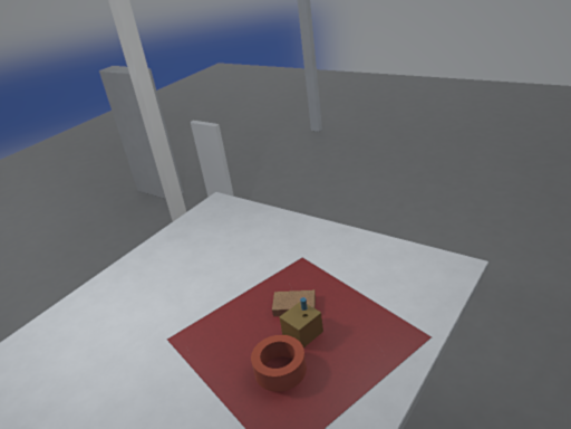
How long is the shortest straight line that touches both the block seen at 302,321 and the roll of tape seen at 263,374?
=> approx. 15 mm
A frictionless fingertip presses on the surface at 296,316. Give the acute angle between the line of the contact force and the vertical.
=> approx. 0°
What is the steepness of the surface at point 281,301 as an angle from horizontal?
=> approx. 0°
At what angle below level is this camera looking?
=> approx. 31°
